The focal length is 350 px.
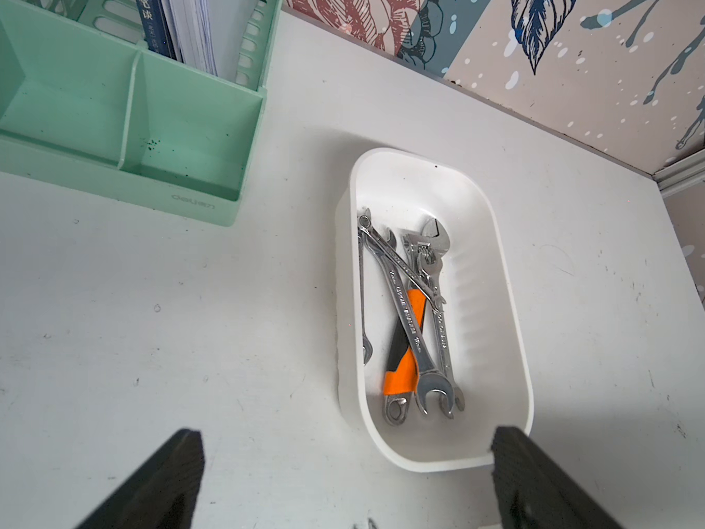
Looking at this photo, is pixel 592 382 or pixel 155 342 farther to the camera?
pixel 592 382

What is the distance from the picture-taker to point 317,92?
1.325 feet

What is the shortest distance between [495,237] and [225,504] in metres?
0.308

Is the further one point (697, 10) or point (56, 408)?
point (697, 10)

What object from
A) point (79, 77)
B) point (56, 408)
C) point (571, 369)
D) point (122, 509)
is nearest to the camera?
point (122, 509)

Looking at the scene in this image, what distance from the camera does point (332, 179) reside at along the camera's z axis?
37.4cm

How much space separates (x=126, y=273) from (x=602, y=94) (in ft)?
2.483

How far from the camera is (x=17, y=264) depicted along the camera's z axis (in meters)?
0.237

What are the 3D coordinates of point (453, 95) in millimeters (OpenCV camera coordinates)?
(152, -241, 518)

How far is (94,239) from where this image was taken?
260 millimetres

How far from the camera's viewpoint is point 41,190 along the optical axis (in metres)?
0.255

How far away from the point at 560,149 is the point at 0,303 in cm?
73.2

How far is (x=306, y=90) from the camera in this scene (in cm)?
39.8

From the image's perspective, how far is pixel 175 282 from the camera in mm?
276

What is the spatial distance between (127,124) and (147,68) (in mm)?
39

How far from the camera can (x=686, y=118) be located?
2.155 feet

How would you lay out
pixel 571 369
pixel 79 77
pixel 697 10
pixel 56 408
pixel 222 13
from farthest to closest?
pixel 697 10, pixel 571 369, pixel 222 13, pixel 79 77, pixel 56 408

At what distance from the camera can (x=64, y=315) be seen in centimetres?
24.0

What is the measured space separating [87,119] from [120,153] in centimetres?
5.0

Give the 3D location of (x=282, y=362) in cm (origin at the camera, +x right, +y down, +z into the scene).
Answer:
(-5.8, 7.5, 29.3)

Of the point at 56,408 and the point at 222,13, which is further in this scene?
the point at 222,13

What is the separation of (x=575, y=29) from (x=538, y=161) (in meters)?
0.186

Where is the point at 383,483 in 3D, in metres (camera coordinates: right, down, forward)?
(0.025, 0.167, 0.299)
